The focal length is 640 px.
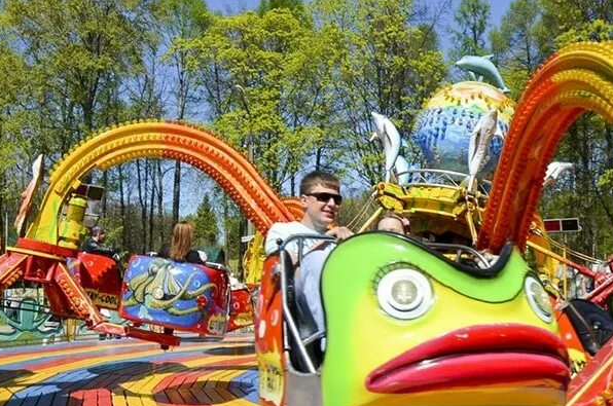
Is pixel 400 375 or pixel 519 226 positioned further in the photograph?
pixel 519 226

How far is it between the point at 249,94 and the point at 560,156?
16733 millimetres

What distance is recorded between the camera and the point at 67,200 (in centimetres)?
750

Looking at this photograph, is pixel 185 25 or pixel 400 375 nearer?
pixel 400 375

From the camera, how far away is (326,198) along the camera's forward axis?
4.07 meters

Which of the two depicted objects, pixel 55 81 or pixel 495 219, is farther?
pixel 55 81

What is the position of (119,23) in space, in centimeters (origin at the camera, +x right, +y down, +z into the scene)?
(-811, -778, 2810)

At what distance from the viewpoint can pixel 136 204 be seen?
38336 mm

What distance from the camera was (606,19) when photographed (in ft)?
85.7

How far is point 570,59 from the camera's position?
207 inches

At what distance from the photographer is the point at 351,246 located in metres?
2.71

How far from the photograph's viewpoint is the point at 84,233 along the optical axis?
759cm

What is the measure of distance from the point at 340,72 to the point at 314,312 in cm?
2564

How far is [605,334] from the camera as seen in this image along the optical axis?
322 inches

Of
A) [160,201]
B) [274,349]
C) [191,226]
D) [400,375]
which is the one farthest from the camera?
[160,201]

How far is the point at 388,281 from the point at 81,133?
2817 cm

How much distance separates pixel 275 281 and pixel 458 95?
36.5 feet

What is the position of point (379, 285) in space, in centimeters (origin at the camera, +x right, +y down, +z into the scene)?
(28, 33, 254)

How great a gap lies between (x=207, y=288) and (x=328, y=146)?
21.0 meters

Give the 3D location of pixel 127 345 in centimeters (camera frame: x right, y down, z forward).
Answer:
(-413, 329, 1458)

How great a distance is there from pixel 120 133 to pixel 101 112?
77.4ft

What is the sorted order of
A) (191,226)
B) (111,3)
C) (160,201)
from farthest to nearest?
(160,201) > (111,3) > (191,226)

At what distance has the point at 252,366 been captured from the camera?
11.4 meters
